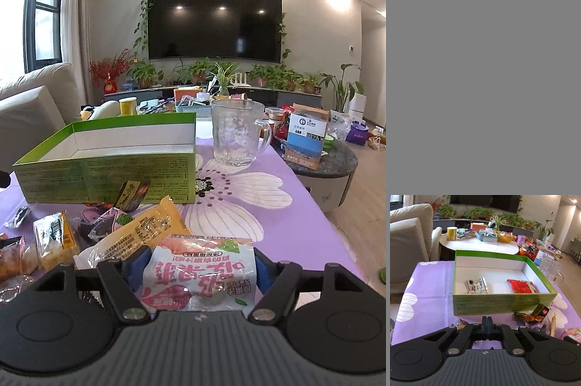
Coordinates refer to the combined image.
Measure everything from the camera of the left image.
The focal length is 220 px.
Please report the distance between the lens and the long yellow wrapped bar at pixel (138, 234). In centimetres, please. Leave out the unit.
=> 18.5
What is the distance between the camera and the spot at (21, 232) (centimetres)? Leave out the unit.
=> 22.8
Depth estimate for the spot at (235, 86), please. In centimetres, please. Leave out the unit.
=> 228.7
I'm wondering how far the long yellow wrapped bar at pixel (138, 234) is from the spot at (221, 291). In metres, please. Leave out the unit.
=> 0.103
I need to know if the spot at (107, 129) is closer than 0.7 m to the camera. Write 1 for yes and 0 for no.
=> 1
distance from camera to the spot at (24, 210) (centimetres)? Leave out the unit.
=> 24.5
